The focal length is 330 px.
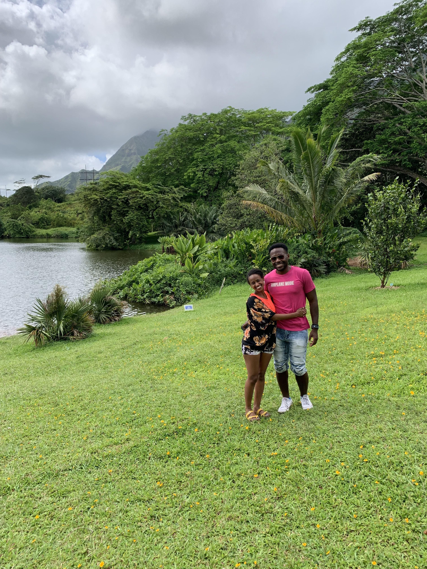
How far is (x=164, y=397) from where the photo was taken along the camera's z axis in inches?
191

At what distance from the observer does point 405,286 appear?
10227 mm

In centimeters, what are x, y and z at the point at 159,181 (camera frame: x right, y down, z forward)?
(-705, -1335, 4262)

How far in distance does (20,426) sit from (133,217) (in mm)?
34725

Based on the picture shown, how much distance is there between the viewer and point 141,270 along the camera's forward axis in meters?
16.1

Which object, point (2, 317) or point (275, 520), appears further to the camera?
point (2, 317)

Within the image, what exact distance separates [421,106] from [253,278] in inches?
908

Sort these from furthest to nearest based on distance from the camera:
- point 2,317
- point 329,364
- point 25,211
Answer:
point 25,211
point 2,317
point 329,364

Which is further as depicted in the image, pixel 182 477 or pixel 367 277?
pixel 367 277

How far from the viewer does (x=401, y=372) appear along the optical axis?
473cm

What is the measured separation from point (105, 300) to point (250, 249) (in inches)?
285

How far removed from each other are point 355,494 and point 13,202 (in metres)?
84.7

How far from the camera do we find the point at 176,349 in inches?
285

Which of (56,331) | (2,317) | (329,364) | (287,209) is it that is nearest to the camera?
(329,364)

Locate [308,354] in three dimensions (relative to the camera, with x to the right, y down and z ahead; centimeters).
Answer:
(174, 128, 600)

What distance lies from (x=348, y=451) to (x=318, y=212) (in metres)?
13.2

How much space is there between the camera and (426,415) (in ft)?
12.1

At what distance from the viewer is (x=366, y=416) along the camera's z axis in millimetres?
3832

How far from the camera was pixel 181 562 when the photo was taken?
7.93 ft

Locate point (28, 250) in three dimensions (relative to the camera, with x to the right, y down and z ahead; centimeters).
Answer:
(-2014, -365, 3562)

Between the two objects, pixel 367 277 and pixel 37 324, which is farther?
pixel 367 277

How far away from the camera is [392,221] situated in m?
9.72

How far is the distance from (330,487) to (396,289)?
28.3 feet
